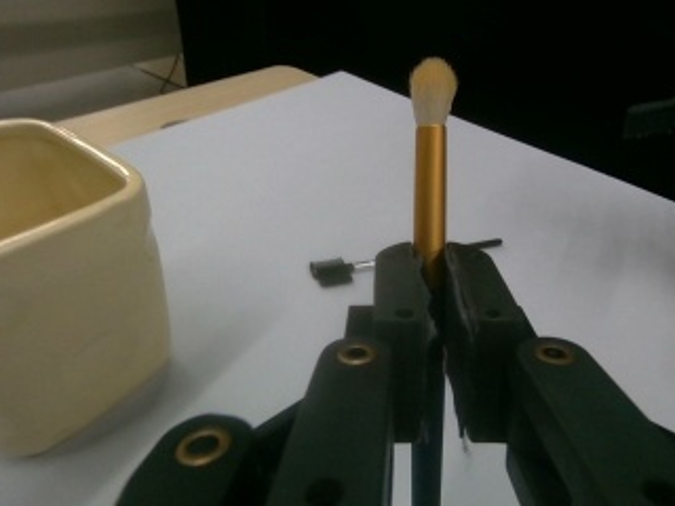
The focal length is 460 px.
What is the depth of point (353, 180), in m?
0.416
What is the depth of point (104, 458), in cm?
19.8
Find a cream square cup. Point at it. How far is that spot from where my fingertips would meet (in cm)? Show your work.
Where the fingertips would meet: at (428, 279), depth ≈ 11.2 cm
Cream square cup: at (55, 310), depth ≈ 15.8 cm
Ahead = object depth − fingertip depth = 15.8 − 11.2 = 4.6 cm
Right of the fingertips ≈ -12.5 cm
Down from the fingertips ≈ 1.4 cm
Straight-line distance = √(ahead² + right² + down²) = √(4.6² + (-12.5)² + 1.4²) = 13.4 cm
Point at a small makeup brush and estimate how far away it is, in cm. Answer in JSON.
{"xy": [427, 239], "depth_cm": 9.1}
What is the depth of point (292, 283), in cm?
30.1
